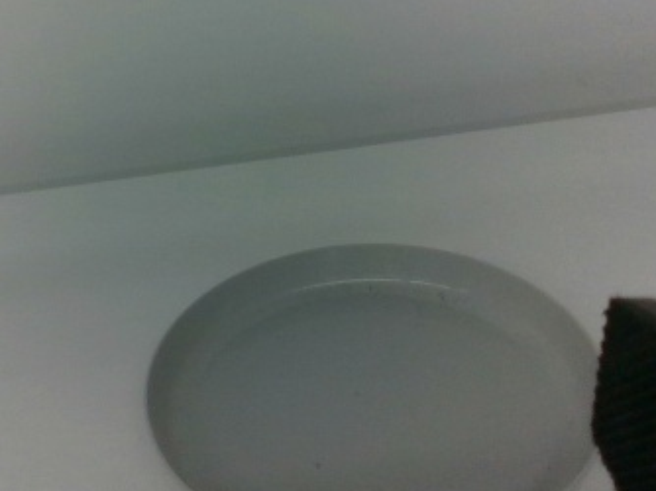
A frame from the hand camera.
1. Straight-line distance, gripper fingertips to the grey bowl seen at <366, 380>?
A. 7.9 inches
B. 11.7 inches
B
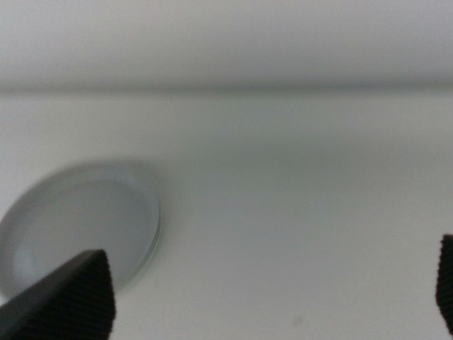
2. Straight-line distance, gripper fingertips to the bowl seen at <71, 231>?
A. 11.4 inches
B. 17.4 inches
B
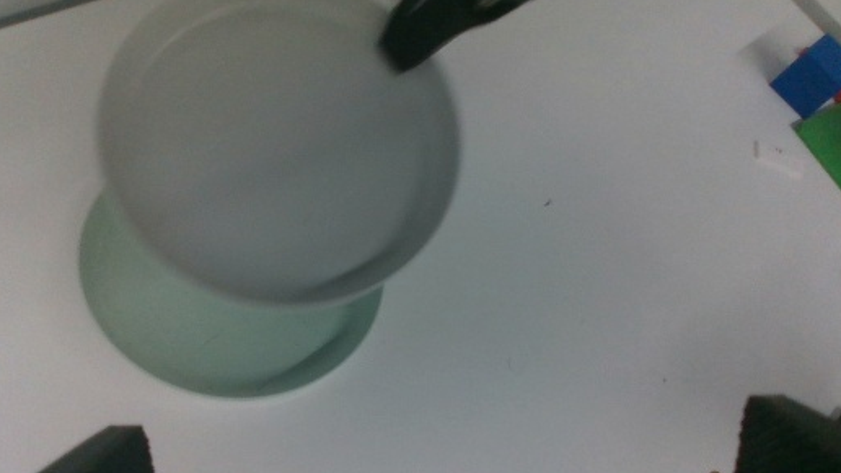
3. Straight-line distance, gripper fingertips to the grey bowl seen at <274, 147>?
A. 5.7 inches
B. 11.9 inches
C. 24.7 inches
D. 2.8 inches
B
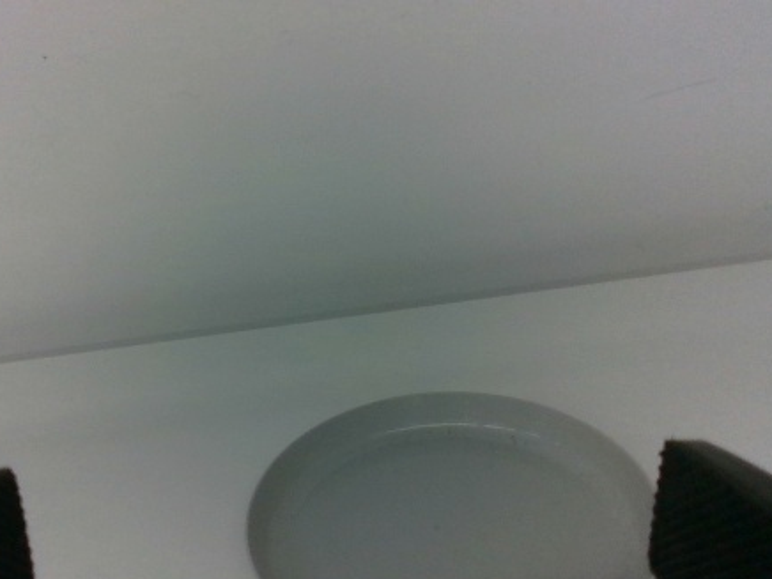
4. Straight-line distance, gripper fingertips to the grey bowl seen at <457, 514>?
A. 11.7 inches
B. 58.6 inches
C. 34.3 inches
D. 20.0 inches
A
